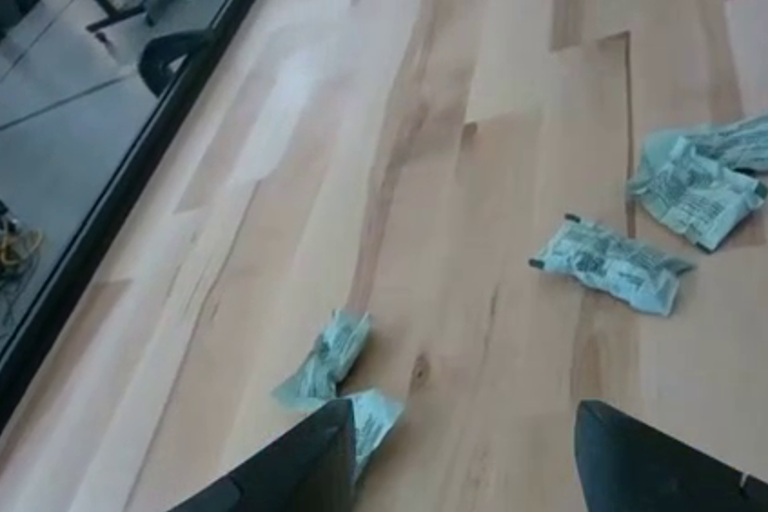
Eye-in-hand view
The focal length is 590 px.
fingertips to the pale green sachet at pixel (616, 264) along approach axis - 114 mm
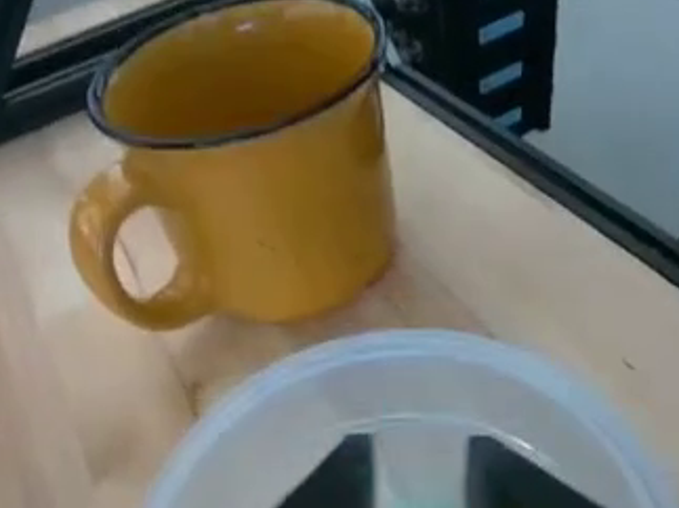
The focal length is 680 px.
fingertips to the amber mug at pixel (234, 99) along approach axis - 208 mm
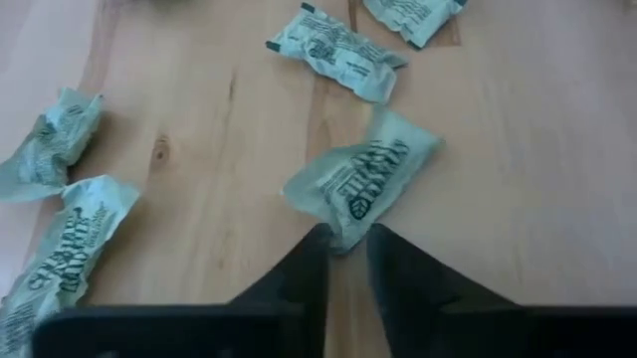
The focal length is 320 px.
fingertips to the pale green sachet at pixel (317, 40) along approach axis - 45 mm
